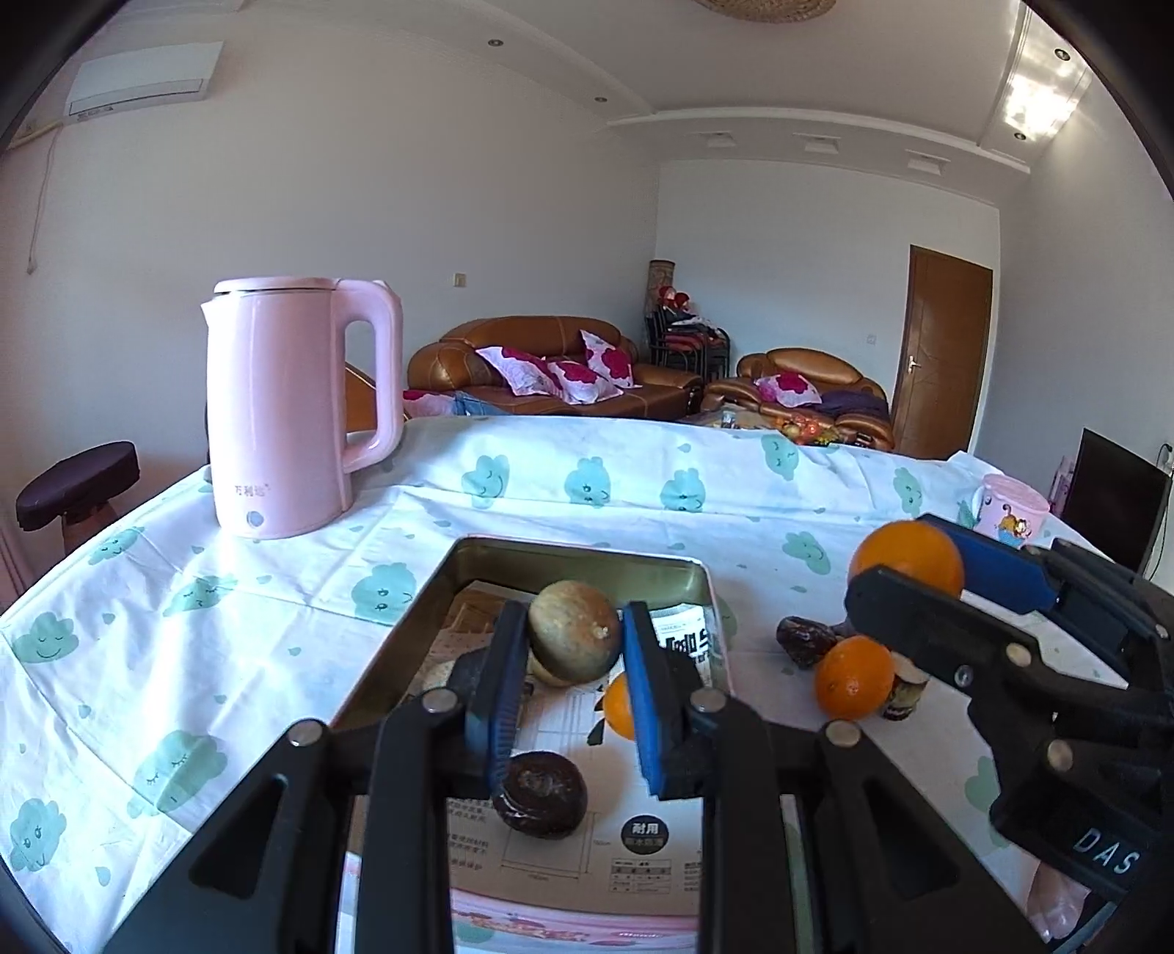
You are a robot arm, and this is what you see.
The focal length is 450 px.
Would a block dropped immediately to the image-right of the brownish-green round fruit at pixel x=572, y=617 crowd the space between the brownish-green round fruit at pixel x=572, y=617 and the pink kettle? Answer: no
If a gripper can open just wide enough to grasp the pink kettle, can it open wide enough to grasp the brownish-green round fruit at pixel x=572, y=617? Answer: yes
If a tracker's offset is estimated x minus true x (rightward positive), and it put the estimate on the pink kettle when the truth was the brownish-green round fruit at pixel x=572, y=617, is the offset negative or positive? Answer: negative
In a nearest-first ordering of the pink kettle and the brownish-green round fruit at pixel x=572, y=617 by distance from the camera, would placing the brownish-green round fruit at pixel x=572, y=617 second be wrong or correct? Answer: wrong
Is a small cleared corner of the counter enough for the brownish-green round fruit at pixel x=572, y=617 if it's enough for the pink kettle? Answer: yes
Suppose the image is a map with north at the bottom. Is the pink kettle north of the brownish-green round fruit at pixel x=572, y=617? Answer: no
